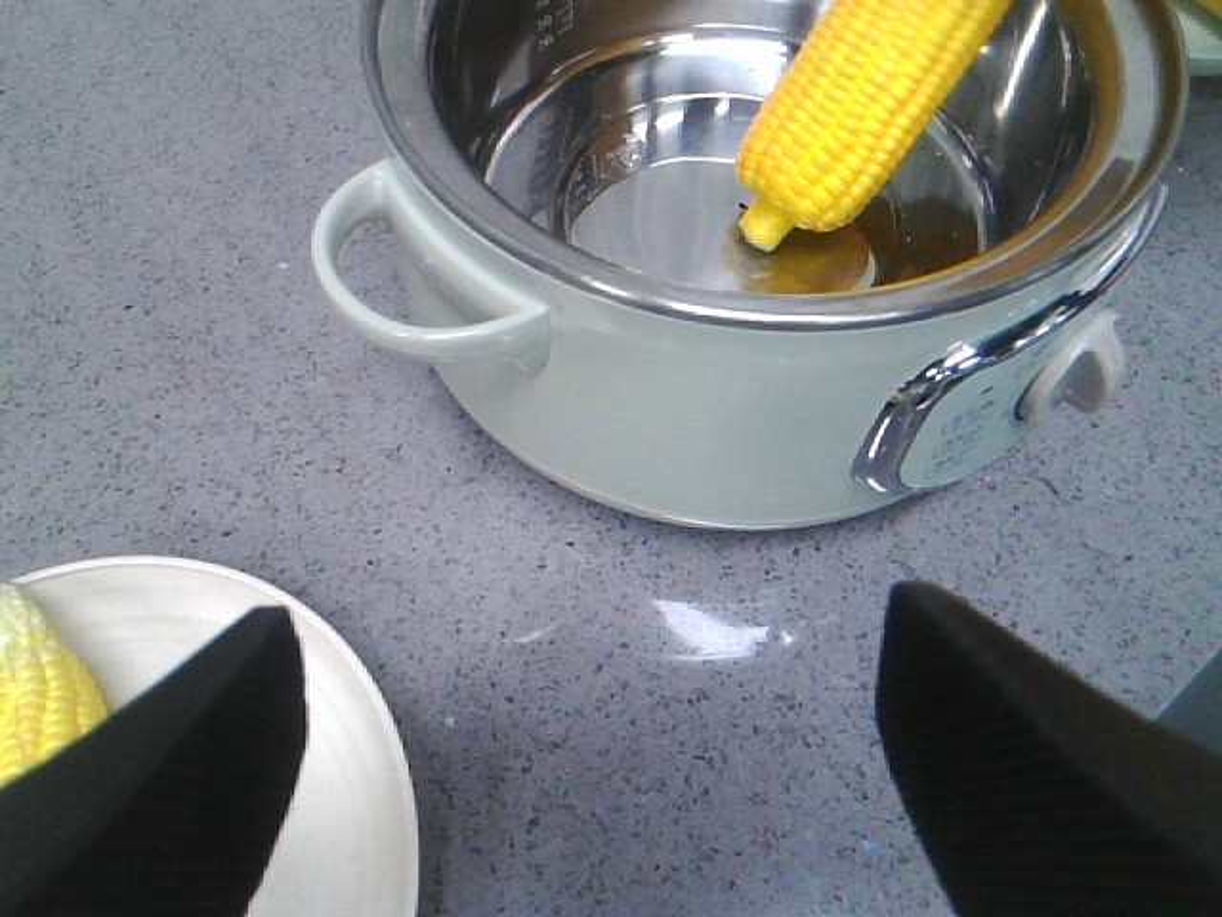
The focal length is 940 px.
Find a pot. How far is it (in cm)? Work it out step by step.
Location: (697, 381)
Opposite edges: (316, 264), (1125, 264)
Span in the image = 1125 - 316 = 809 px
True span ≈ 21.3 cm
Depth = focal length × true span / span in the image = 940 × 21.3 / 809 = 24.7 cm
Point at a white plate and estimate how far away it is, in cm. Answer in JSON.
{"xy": [134, 616], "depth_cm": 30.8}
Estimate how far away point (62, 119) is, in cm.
45.4
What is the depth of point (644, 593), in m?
0.330
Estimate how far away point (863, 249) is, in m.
0.375
